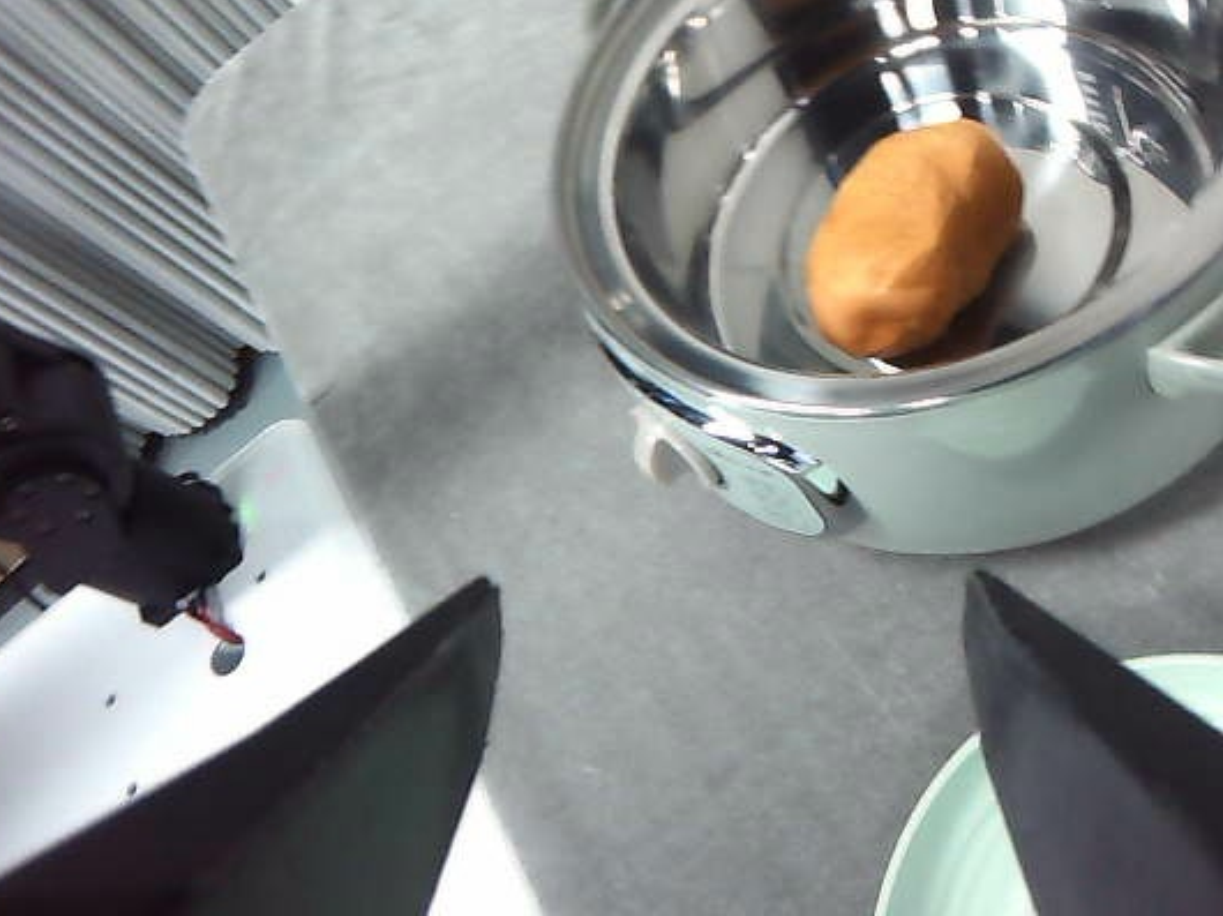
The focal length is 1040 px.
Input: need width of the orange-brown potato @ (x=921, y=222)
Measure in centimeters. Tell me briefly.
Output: The width of the orange-brown potato @ (x=921, y=222) is 5.9 centimeters.
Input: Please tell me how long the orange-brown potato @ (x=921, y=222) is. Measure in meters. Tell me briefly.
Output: Lengthwise, the orange-brown potato @ (x=921, y=222) comes in at around 0.087 meters.
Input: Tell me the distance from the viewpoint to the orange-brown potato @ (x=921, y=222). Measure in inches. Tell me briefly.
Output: The orange-brown potato @ (x=921, y=222) has a depth from the camera of 13.3 inches.
